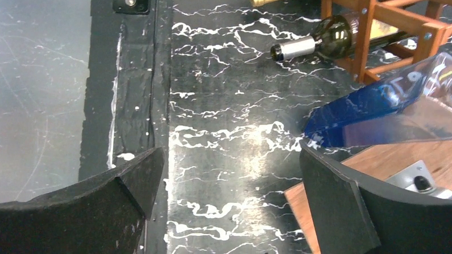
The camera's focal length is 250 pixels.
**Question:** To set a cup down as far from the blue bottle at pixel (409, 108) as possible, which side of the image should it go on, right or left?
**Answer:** left

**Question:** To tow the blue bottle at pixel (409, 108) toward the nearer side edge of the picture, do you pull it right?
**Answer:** yes

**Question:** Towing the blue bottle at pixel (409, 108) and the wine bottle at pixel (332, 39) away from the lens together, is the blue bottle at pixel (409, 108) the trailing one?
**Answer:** yes

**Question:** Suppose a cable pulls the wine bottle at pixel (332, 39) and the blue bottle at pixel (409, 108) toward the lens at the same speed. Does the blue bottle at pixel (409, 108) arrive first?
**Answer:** yes

